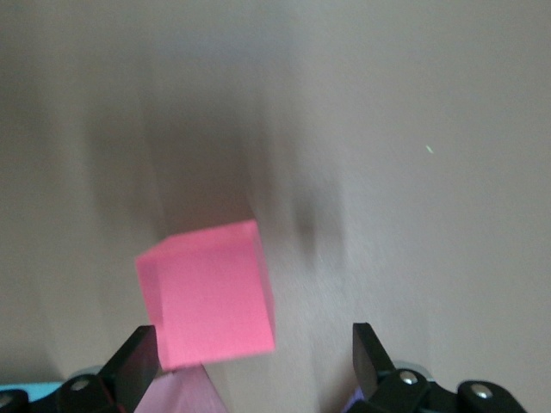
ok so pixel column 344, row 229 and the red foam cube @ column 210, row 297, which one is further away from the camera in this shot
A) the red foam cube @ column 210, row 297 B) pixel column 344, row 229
B
